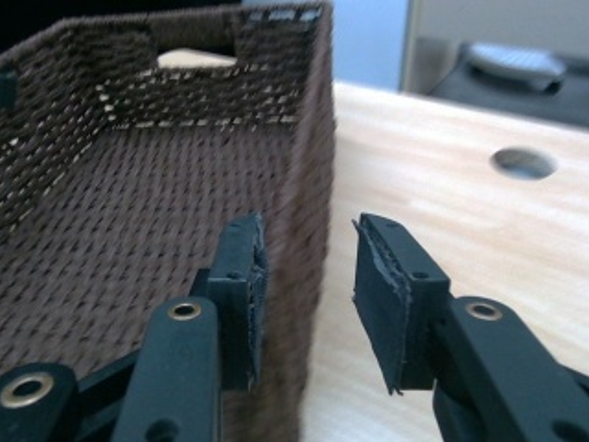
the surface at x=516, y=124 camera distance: 0.42 meters
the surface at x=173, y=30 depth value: 0.37 meters
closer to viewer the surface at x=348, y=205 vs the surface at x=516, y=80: the surface at x=348, y=205
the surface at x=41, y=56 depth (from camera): 0.35 meters
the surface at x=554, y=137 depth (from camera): 0.39 meters
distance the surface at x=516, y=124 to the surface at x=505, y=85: 1.62 meters
